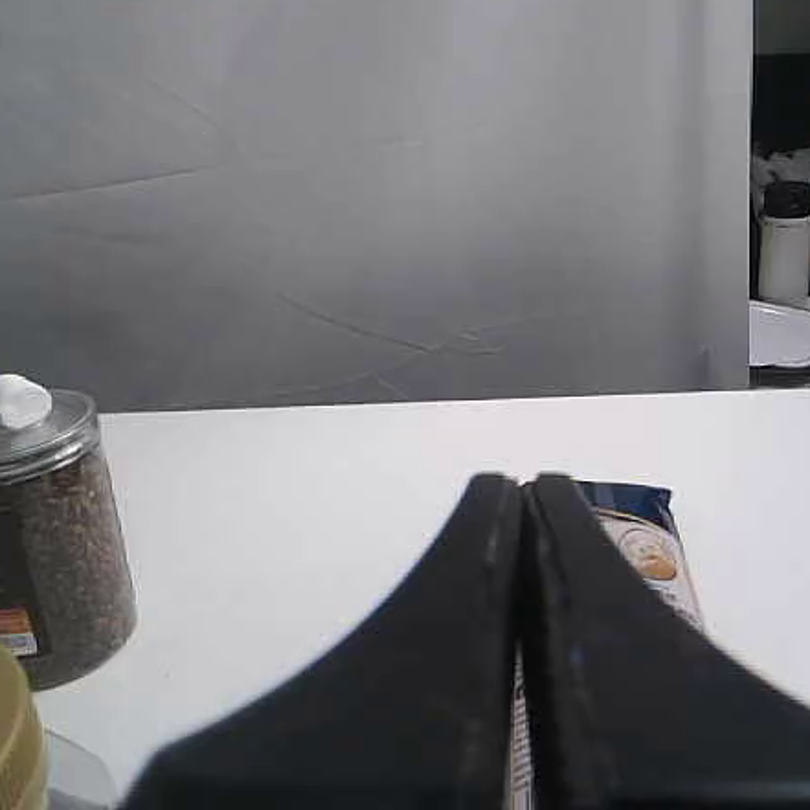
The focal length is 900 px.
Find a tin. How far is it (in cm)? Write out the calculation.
Position in the image: (67, 562)
Edges: (7, 428), (61, 682)
Size in pixels = √((61 − 7)² + (682 − 428)²) = 260 px
Physical size ≈ 12.2 cm
Depth = focal length × physical size ÷ size in pixels = 900 × 12.2 ÷ 260 = 42.2 cm
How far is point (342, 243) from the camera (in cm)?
91.9
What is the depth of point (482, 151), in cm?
88.6
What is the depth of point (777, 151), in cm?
326.4
